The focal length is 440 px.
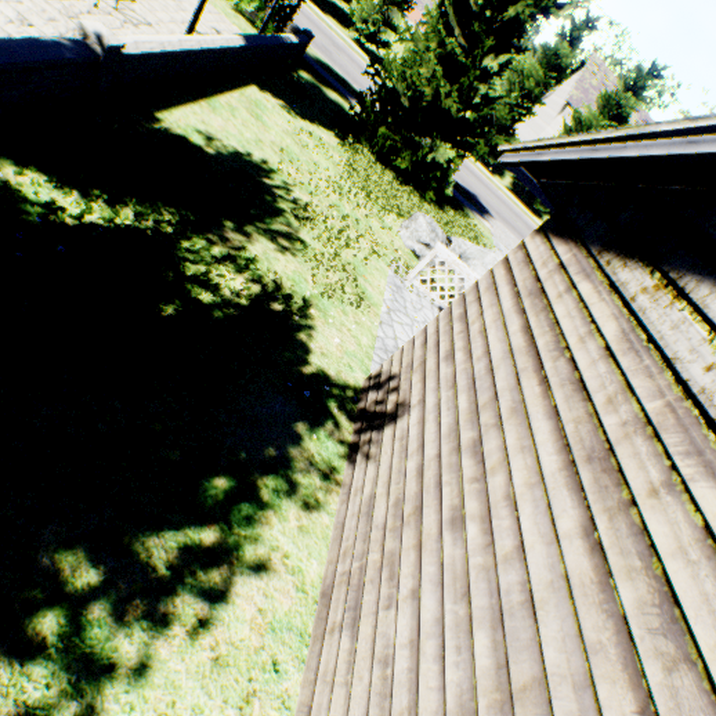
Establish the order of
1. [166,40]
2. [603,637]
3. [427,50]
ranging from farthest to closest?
1. [427,50]
2. [166,40]
3. [603,637]

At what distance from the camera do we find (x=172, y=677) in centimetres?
321

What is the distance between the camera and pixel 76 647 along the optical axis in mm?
2975

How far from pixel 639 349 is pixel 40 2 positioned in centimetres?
1060

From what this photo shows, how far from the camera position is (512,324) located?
433cm

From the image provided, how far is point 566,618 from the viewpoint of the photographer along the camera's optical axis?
231cm

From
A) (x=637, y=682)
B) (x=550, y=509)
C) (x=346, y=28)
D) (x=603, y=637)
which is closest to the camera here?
(x=637, y=682)

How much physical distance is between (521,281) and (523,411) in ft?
5.79

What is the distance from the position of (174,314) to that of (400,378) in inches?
114

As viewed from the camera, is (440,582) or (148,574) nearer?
(440,582)

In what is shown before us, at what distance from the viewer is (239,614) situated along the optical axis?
3.75 metres

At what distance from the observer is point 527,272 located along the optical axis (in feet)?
15.3

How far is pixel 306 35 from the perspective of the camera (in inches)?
642

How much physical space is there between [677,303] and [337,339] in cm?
477

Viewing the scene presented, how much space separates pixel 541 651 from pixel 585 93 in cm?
4943

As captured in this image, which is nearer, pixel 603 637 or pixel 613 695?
pixel 613 695

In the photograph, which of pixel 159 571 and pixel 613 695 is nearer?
pixel 613 695

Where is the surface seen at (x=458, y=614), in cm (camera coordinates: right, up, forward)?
(63, -161, 287)

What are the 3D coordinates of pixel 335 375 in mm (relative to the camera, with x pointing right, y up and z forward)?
(-342, -239, 6500)

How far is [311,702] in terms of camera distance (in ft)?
11.5

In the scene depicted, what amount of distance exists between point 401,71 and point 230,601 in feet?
53.1

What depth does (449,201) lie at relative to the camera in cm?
1877

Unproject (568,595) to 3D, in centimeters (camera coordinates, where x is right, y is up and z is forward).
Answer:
(110, -123, 237)
